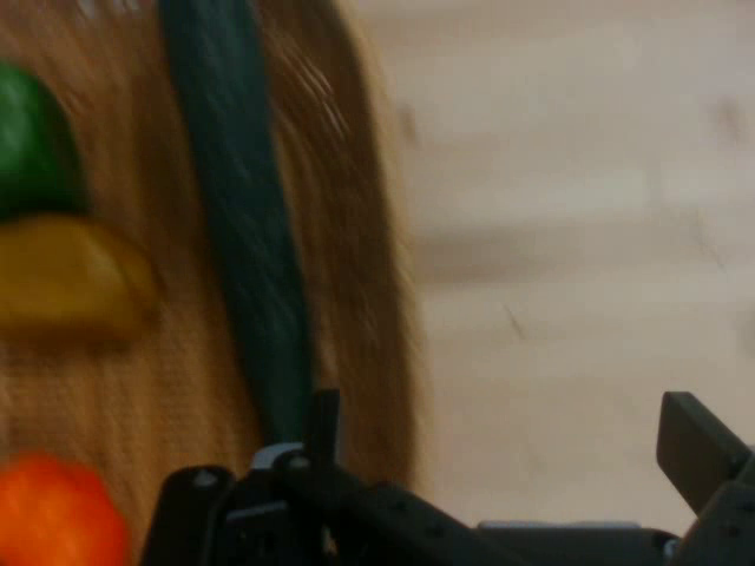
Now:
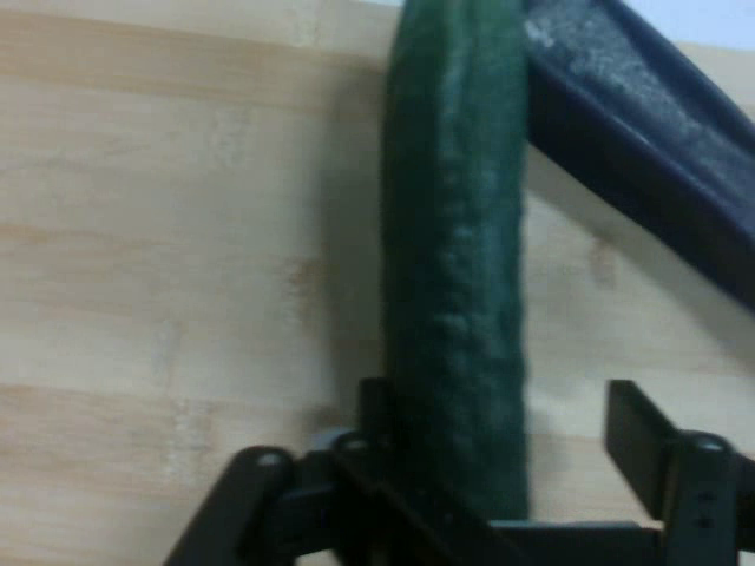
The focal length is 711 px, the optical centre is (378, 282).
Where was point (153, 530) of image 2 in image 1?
[686, 275]
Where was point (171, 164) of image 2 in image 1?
[622, 61]
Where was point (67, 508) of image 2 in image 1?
[627, 273]
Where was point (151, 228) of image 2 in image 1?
[622, 102]
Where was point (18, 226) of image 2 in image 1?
[541, 122]
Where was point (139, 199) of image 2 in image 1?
[609, 87]
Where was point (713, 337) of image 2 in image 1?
out of view
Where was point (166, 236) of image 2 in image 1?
[633, 104]
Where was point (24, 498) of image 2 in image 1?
[599, 272]
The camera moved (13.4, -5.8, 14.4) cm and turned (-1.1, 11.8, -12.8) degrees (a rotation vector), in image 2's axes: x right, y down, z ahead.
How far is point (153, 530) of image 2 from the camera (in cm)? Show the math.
Same point in image 1: (686, 275)
Lens distortion: small
Without the rotation = (686, 275) rotated by (1.1, -11.8, 12.8) degrees = (521, 311)
Disparity in x = 521 − 153 = 368 px
Pixels from centre = 521 − 378 = 143 px
Depth = (focal length × move right − pixels from centre × move ahead) ÷ disparity = (711 × 13.4 − 143 × 14.4) ÷ 368 = (9527.4 − 2059.2) ÷ 368 = 7468.2 ÷ 368 = 20.3 cm
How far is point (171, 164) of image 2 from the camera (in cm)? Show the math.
Same point in image 1: (622, 61)
Lens distortion: small
Without the rotation = (622, 61) rotated by (1.1, -11.8, 12.8) degrees = (511, 99)
Disparity in x = 511 − 171 = 340 px
Pixels from centre = 511 − 378 = 133 px
Depth = (focal length × move right − pixels from centre × move ahead) ÷ disparity = (711 × 13.4 − 133 × 14.4) ÷ 340 = (9527.4 − 1915.2) ÷ 340 = 7612.2 ÷ 340 = 22.4 cm
